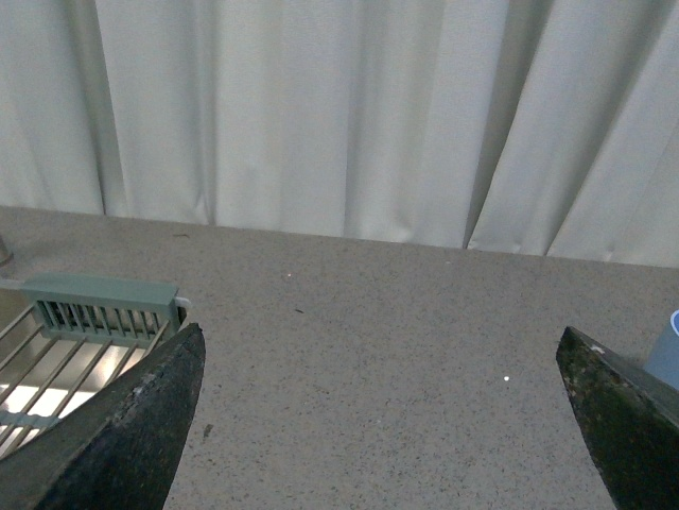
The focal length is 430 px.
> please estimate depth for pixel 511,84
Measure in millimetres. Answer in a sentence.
In camera coordinates, pixel 511,84 has a depth of 536 millimetres.
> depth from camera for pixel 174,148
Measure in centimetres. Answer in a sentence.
The camera sees pixel 174,148 at a depth of 60.2 centimetres.
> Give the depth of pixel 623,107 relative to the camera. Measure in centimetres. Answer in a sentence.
Measured from the camera, pixel 623,107 is 51.7 centimetres away.
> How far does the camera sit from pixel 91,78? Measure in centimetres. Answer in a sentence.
The z-distance from the camera to pixel 91,78 is 57.0 centimetres.
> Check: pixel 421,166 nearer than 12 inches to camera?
No.
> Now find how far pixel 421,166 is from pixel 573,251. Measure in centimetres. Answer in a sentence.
In the real scene, pixel 573,251 and pixel 421,166 are separated by 27.4 centimetres, point to point.
